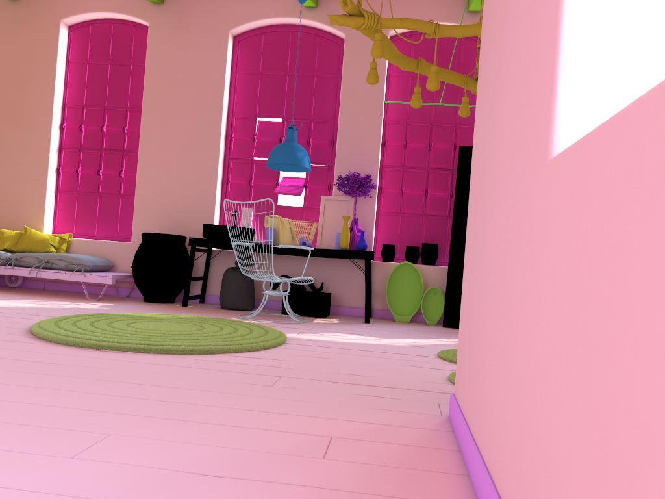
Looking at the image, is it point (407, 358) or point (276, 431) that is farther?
point (407, 358)

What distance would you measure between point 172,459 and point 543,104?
1.50 meters

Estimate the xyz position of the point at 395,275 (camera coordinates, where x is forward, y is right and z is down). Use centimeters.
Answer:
(702, 76, 24)

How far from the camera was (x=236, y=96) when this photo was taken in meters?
7.61

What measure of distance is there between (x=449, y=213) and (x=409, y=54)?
210 centimetres

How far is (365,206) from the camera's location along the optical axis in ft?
23.6

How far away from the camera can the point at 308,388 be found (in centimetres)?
300

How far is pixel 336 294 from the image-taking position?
7203mm

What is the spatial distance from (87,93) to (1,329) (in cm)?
471

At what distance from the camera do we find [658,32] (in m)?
1.20

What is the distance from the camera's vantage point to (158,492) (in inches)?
62.3

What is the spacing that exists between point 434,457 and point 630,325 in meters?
1.45

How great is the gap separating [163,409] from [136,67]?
653 cm

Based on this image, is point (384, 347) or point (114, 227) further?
point (114, 227)

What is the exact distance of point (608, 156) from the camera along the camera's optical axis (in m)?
0.87

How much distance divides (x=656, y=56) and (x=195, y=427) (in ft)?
6.18

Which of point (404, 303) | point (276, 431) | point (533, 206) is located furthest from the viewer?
point (404, 303)

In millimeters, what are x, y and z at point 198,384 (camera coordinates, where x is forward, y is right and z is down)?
(2891, -673, 643)

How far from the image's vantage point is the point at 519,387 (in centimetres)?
133

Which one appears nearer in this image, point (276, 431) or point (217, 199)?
point (276, 431)

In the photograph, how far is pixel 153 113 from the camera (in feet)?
24.6

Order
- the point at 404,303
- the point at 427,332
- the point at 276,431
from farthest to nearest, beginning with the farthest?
the point at 404,303, the point at 427,332, the point at 276,431

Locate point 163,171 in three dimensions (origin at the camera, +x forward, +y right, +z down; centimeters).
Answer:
(748, -219, -110)
